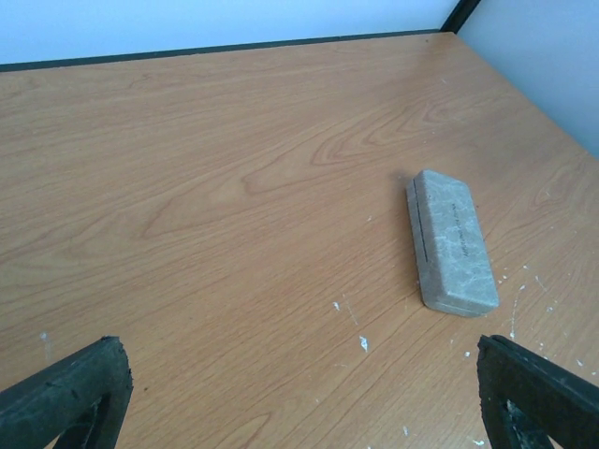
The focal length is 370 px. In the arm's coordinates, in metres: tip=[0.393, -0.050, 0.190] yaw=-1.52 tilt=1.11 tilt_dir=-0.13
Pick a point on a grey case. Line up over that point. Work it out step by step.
Grey case: pixel (452, 259)
Going straight down, the gripper lands at: (206, 439)
Gap right in the picture ≈ 0.206 m
Gap up in the picture ≈ 0.155 m
Picture right, in the arm's axes = (cos(yaw), sin(yaw)) = (cos(-1.52), sin(-1.52)) = (0.051, -0.999)
Picture up, in the arm's axes = (-sin(yaw), cos(yaw)) = (0.999, 0.051)
Move = gap right × picture right + gap up × picture up = 0.206 × (0.051, -0.999) + 0.155 × (0.999, 0.051) = (0.165, -0.198) m
Target = tip + move = (0.393, -0.050) + (0.165, -0.198) = (0.558, -0.248) m
Distance to move = √(0.165² + (-0.198)²) = 0.258 m
Lined up before moving (within 0.02 m)? 0.258 ≥ 0.02, so no
